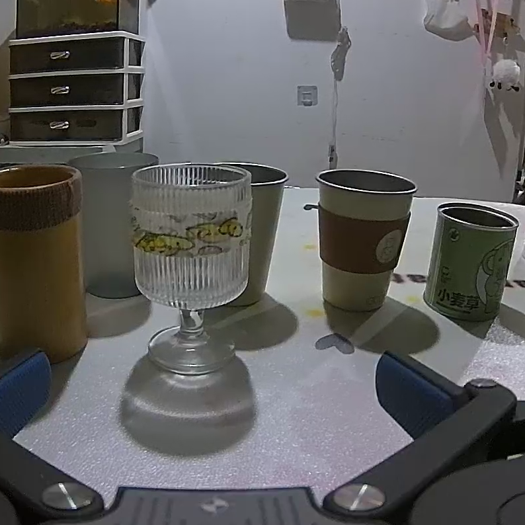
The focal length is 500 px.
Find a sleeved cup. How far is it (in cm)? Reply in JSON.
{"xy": [363, 245], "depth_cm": 36.2}
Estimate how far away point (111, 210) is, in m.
0.378
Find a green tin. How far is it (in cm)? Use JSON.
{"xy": [473, 262], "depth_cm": 35.4}
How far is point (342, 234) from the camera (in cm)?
36.7
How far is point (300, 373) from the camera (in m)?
0.307
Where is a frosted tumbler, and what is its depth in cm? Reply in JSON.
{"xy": [112, 219], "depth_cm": 38.1}
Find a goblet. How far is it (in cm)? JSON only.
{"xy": [192, 265], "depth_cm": 27.5}
